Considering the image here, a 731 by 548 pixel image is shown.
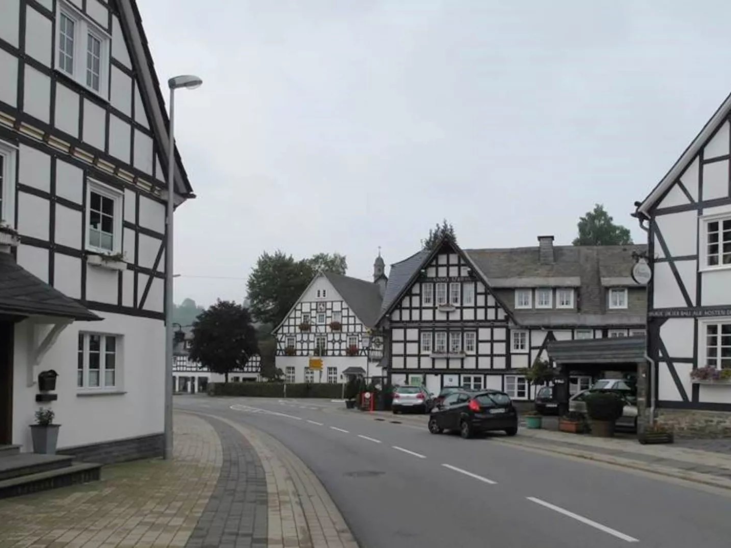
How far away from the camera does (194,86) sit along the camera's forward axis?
16448mm

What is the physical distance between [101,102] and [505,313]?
33233 mm

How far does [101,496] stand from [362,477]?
5532mm

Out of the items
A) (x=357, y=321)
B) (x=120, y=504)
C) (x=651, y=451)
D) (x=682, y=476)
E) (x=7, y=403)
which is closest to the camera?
(x=120, y=504)

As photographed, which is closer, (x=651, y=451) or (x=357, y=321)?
(x=651, y=451)

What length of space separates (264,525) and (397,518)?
2053 mm

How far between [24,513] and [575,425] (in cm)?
2002

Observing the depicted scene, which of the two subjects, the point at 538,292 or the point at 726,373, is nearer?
the point at 726,373

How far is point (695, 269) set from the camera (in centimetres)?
2354

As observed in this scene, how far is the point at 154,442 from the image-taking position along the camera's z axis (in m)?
17.5

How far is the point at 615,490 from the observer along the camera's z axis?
13154mm

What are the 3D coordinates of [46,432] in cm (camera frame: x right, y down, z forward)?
(-527, 262, 1313)

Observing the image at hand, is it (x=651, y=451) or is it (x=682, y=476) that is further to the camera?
(x=651, y=451)

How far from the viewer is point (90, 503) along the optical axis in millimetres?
10556

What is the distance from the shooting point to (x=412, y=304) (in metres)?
47.5

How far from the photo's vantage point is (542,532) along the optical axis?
952 cm

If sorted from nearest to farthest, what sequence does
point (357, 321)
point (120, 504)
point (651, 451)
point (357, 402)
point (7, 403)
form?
point (120, 504), point (7, 403), point (651, 451), point (357, 402), point (357, 321)

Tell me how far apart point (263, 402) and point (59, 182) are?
4091 centimetres

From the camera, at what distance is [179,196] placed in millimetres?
19110

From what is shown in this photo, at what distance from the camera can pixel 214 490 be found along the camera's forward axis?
40.2 feet

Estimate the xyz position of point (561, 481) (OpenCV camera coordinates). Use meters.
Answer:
(3.50, 3.70, 14.26)

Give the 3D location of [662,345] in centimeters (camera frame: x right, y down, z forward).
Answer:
(891, 215, 2406)

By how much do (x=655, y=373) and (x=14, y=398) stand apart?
18.3 meters
